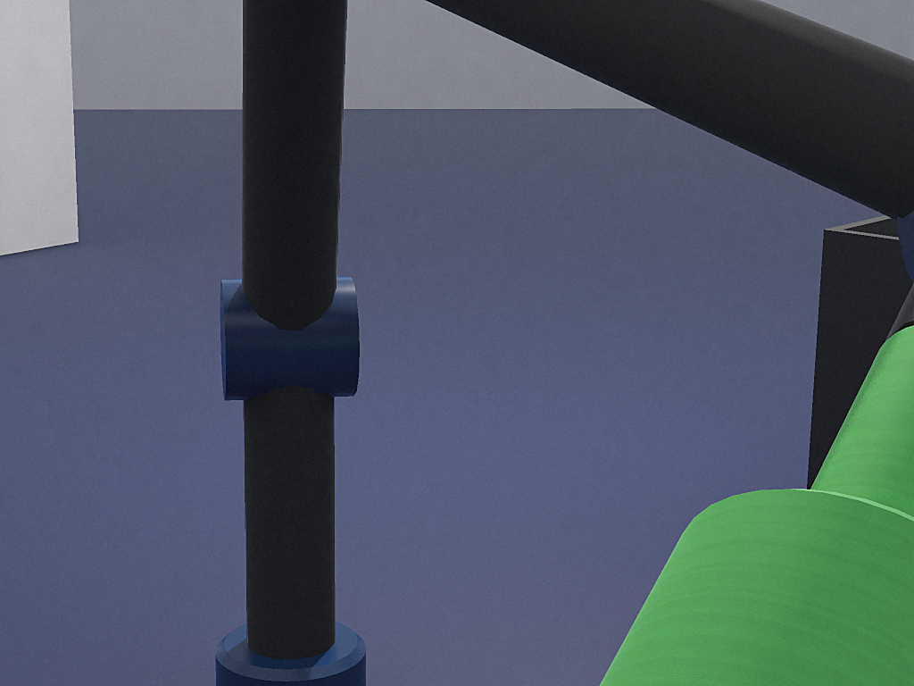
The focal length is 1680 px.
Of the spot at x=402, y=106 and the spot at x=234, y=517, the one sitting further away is the spot at x=402, y=106.
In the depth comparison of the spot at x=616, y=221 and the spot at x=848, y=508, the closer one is the spot at x=848, y=508.
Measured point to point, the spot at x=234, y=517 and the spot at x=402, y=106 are 2610 millimeters apart.
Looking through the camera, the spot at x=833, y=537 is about 319 millimeters away.
